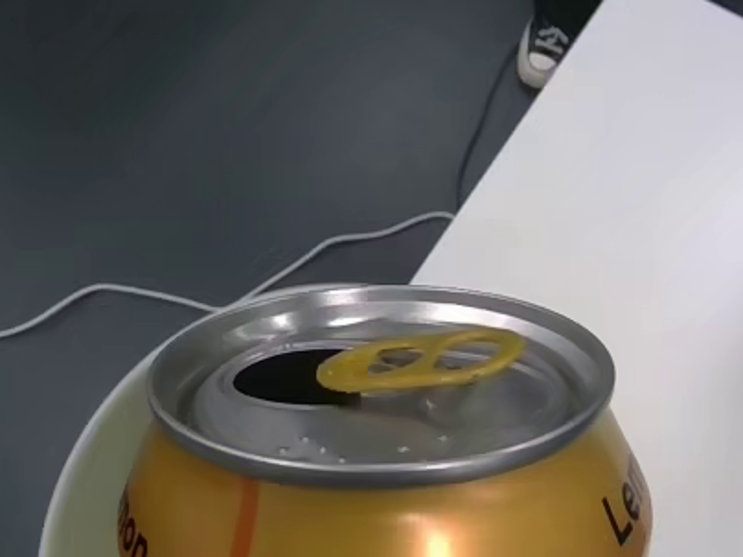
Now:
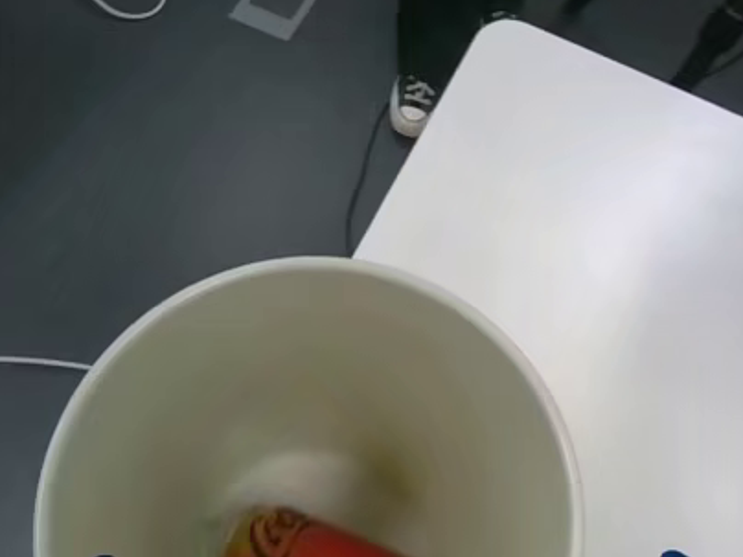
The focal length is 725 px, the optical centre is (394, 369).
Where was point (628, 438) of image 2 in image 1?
[713, 475]
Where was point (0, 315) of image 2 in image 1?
[113, 243]
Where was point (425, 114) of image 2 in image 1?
[554, 64]
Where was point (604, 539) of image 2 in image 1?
out of view
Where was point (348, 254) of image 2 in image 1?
[456, 209]
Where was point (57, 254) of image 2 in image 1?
[170, 186]
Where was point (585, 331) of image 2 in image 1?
[683, 349]
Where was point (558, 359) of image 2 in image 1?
[646, 378]
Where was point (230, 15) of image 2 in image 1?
out of view
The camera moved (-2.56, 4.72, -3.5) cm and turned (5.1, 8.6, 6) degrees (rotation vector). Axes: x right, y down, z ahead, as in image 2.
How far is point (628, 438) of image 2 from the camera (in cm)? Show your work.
Match in image 1: (713, 475)
Lens distortion: small
Without the rotation = (713, 475) rotated by (-5.1, -8.6, -6) degrees = (606, 507)
Shift in y = 507 - 438 = 69 px
Pixels from centre = 507 - 369 = 138 px
Depth = (focal length * move down - pixels from centre * move ahead) / shift = (725 * 4.72 - 138 * (-3.5)) / 69 = (3422 - (-483)) / 69 = 3905 / 69 = 56.6 cm
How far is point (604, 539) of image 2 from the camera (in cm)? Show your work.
Match in image 1: out of view, so can't triangulate
Depth ≈ 52.6 cm
